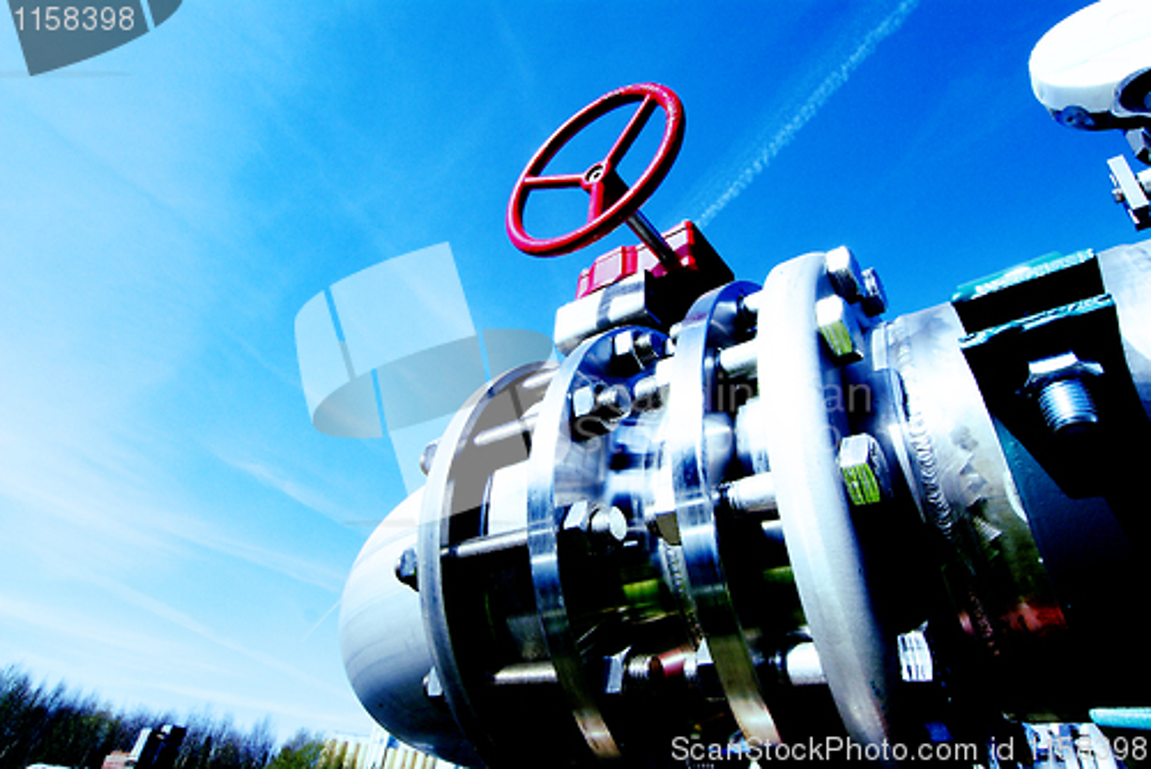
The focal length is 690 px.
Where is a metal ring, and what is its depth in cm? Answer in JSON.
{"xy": [818, 498], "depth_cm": 44.8}
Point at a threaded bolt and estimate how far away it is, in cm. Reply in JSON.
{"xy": [1064, 392], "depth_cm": 38.3}
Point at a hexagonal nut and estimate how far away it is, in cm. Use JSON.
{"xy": [1057, 371], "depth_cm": 38.8}
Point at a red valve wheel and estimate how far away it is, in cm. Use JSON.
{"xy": [599, 173], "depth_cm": 89.9}
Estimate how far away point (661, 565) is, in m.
0.579
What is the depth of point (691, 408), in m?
0.525
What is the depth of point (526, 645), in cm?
60.9
